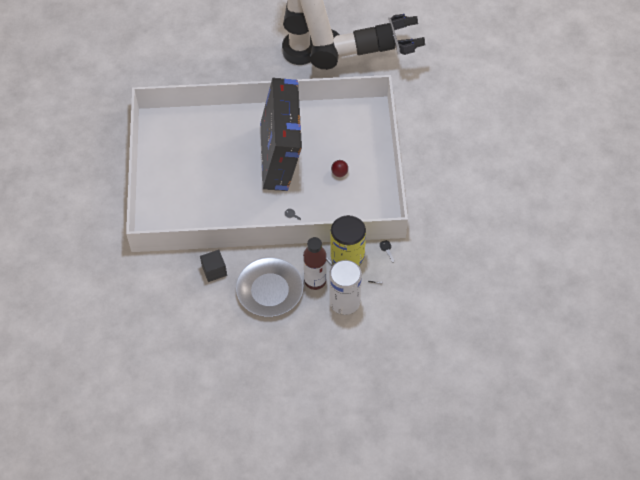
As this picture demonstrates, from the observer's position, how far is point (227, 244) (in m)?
2.434

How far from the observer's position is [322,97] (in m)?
2.647

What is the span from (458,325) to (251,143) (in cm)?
65.1

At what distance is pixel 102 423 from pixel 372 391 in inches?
21.41

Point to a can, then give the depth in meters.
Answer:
(345, 287), 2.252 meters

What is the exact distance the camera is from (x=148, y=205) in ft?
8.199

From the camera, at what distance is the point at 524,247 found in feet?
7.999

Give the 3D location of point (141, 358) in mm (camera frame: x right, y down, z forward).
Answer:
(-368, 244, 2304)

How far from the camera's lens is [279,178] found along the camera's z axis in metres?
2.472

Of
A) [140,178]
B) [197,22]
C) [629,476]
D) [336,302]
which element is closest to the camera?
[629,476]

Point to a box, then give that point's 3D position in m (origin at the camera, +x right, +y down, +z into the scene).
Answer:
(280, 134), at (-0.084, -0.225, 2.388)

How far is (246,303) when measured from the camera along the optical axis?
2354 mm

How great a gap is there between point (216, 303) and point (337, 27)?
2.693 ft

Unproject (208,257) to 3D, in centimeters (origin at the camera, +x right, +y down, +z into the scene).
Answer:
(-23.7, 3.7, 237.9)

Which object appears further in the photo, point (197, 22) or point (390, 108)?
point (197, 22)

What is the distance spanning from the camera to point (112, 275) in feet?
7.901

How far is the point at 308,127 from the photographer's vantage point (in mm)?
2611

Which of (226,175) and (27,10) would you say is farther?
(27,10)

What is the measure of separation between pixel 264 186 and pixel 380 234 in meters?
0.283
